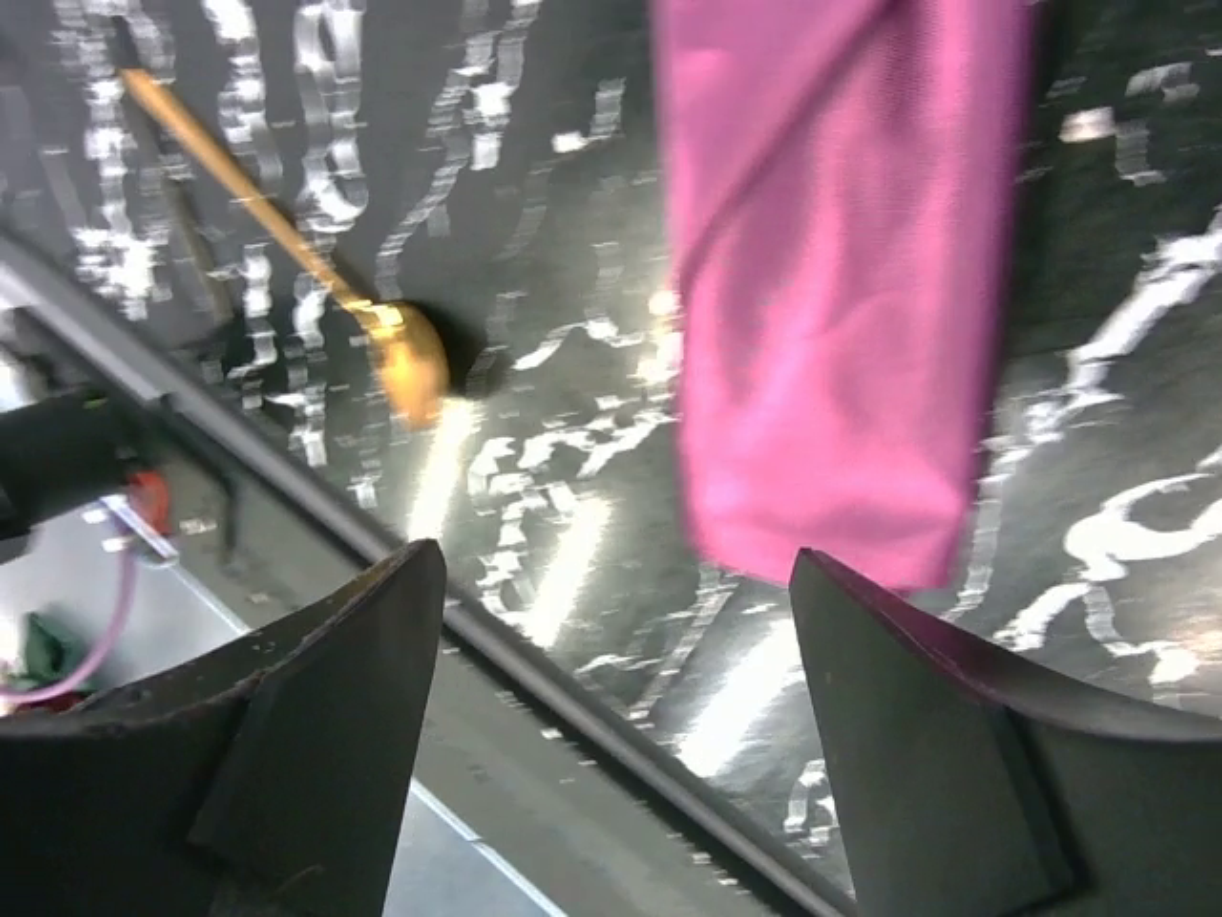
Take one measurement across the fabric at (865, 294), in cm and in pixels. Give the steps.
Actual size ~ 7.6 cm
Opposite edges: (680, 294), (997, 294)
Size in the image = 997 - 680 = 317 px
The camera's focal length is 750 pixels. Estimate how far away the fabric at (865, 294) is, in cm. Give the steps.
Depth = focal length * actual size / size in the image = 750 * 7.6 / 317 = 18.0 cm
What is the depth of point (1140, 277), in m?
0.167
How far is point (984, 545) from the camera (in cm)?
21.0
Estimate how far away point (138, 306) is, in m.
0.389
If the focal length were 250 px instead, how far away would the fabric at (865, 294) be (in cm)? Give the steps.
Depth = focal length * actual size / size in the image = 250 * 7.6 / 317 = 6.0 cm
